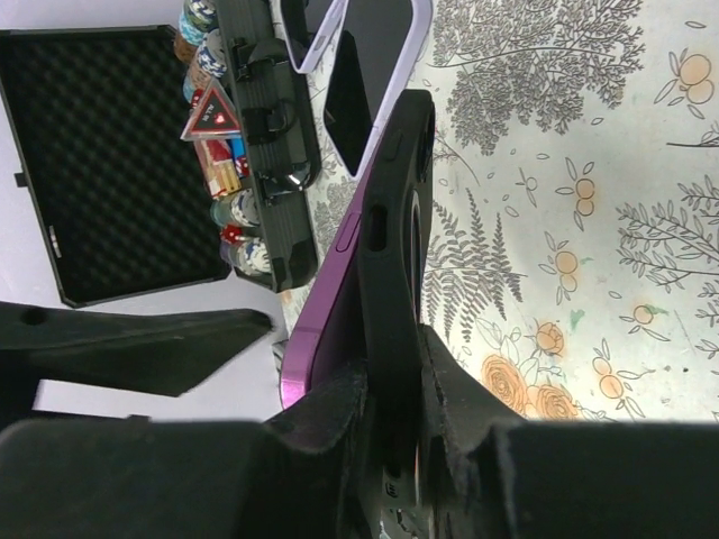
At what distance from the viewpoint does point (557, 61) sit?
0.661ft

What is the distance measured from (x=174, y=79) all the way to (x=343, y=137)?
0.383 m

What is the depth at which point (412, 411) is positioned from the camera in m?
0.103

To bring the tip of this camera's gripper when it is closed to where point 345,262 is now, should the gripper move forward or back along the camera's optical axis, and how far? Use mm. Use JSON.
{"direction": "back", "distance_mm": 23}

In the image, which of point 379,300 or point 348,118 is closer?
point 379,300

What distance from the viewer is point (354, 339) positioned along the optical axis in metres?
0.124

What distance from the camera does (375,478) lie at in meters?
0.100

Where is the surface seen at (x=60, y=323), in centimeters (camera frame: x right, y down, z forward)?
(-10.4, 1.9, 17.8)

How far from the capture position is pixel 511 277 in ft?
0.846

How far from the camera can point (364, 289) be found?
0.368ft

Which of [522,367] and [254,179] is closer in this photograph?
[522,367]

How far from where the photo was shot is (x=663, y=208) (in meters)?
0.173

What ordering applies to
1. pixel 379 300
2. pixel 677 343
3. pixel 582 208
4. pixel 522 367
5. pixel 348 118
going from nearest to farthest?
pixel 379 300 → pixel 677 343 → pixel 582 208 → pixel 522 367 → pixel 348 118

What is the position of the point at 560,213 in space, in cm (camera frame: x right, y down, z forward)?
(9.3, -2.6, 21.9)

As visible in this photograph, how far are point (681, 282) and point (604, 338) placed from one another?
4.7 cm

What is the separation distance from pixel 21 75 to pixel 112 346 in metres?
0.587

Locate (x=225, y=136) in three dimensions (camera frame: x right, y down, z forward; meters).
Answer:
(-0.135, -0.135, 0.508)

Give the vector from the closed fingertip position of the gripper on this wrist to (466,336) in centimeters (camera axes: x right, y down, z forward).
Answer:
(5.7, 2.3, 16.0)

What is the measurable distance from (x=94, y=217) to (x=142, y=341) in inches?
21.30

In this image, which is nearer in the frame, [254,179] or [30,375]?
[30,375]

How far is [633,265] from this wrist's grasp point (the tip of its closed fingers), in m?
0.110

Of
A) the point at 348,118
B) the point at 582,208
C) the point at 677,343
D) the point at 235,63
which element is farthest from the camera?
the point at 235,63

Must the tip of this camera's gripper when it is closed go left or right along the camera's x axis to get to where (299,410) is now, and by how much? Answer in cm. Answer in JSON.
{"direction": "left", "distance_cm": 2.3}

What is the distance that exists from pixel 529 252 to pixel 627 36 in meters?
0.106

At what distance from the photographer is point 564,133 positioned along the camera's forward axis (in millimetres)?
206

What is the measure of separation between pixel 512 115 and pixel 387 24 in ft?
0.361

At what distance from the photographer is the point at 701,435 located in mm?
31
